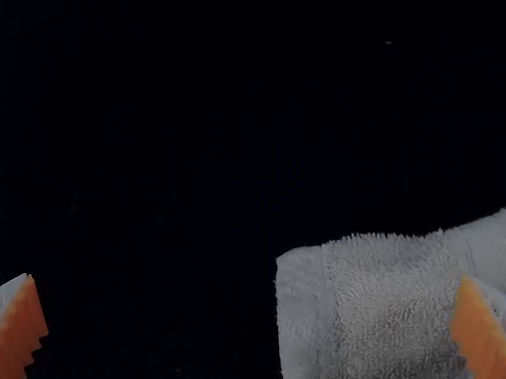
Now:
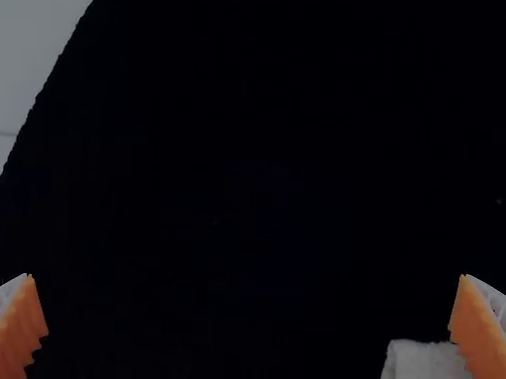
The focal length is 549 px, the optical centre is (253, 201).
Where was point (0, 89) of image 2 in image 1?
out of view
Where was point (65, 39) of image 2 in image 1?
out of view
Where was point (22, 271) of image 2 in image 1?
out of view
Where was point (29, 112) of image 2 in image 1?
out of view
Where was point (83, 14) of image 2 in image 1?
out of view
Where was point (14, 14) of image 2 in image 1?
out of view
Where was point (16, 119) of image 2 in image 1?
out of view
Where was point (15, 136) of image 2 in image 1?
out of view
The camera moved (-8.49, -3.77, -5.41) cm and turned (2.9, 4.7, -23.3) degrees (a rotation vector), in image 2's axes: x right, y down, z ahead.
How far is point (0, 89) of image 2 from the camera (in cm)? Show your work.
Same point in image 1: out of view, so can't triangulate
Depth by eye ≈ 37.6 cm
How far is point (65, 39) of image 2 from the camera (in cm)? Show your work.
Same point in image 1: out of view, so can't triangulate
Depth by eye ≈ 39.7 cm
